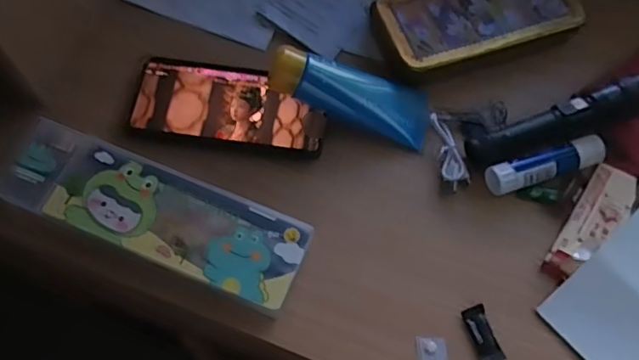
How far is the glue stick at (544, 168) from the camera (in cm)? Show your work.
Edges: (486, 184), (604, 145)
Real size parallel to the image plane ≈ 10.3 cm
Size in pixels = √((604 - 486)² + (184 - 145)²) = 124 px
Focal length ≈ 570 px
Depth = focal length · real size / size in pixels = 570 · 10.3 / 124 = 47.3 cm
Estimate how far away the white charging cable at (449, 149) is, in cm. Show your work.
Edges: (431, 112), (458, 185)
Real size parallel to the image plane ≈ 6.6 cm
Size in pixels = √((458 - 431)² + (185 - 112)²) = 78 px
Depth = focal length · real size / size in pixels = 570 · 6.6 / 78 = 48.2 cm
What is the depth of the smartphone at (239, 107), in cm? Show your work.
Edges: (135, 94), (327, 119)
Real size parallel to the image plane ≈ 16.7 cm
Size in pixels = √((327 - 135)² + (119 - 94)²) = 194 px
Depth = focal length · real size / size in pixels = 570 · 16.7 / 194 = 49.1 cm
